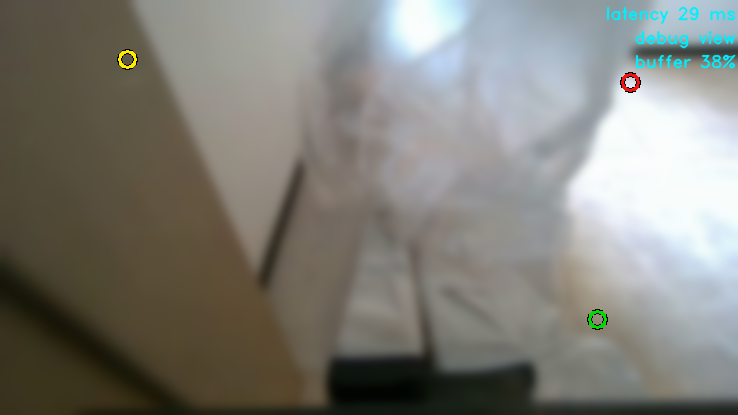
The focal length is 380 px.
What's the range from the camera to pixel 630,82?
Pixel 630,82 lies at roughly 1.584 metres from the camera.

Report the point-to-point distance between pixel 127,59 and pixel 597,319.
The Euclidean distance from pixel 127,59 to pixel 597,319 measures 0.975 metres.

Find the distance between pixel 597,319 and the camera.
The distance between the lens and pixel 597,319 is 0.855 metres.

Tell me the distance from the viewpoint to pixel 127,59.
In this image, the depth of pixel 127,59 is roughly 0.264 metres.

